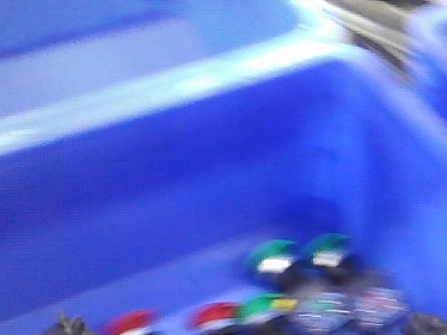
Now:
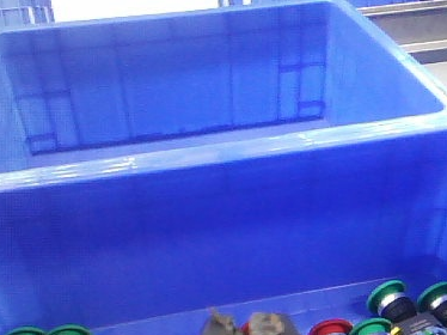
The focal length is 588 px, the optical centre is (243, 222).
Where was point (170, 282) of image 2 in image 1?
[9, 283]
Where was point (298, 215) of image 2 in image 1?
[158, 184]
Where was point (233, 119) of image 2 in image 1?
[77, 30]
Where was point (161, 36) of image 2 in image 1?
out of view
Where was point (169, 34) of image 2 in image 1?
out of view
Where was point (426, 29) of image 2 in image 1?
out of view
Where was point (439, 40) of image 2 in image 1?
out of view
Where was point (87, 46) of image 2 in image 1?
out of view
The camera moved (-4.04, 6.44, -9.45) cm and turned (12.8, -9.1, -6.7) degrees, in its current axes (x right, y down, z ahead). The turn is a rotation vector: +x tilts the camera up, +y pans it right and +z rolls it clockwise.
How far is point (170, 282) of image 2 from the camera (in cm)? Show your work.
In image 1: (9, 283)
Lens distortion: small
Without the rotation = (9, 283) rotated by (-12.8, 9.1, 6.7) degrees = (91, 392)
Parallax in y = 392 - 282 = 110 px
Pixels from centre = 392 - 222 = 170 px
Depth = (focal length * move down - pixels from centre * move ahead) / parallax = (588 * 6.44 - 170 * (-9.45)) / 110 = (3786.72 - (-1606.5)) / 110 = 5393.22 / 110 = 49.0 cm
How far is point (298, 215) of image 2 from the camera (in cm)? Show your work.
In image 1: (158, 184)
Lens distortion: small
Without the rotation = (158, 184) rotated by (-12.8, 9.1, 6.7) degrees = (249, 312)
Parallax in y = 312 - 215 = 97 px
Pixels from centre = 312 - 222 = 90 px
Depth = (focal length * move down - pixels from centre * move ahead) / parallax = (588 * 6.44 - 90 * (-9.45)) / 97 = (3786.72 - (-850.5)) / 97 = 4637.22 / 97 = 47.8 cm
